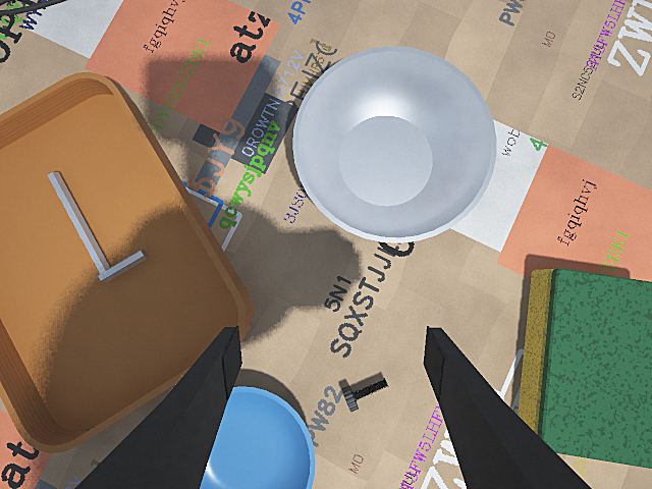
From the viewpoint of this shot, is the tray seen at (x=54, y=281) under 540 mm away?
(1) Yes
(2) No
1
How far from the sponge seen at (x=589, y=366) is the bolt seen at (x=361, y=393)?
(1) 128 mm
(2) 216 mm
1
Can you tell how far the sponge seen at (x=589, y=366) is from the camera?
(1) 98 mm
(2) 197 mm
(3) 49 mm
2
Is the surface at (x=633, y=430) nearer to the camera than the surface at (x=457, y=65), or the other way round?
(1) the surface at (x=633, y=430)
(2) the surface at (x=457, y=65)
1
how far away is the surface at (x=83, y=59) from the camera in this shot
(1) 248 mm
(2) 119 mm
1
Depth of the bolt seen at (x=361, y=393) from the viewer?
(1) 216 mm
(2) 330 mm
1
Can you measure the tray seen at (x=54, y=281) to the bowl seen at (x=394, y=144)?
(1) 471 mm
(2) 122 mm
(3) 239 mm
3
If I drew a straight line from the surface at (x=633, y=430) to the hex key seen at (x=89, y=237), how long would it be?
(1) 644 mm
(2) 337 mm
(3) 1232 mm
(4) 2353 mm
2
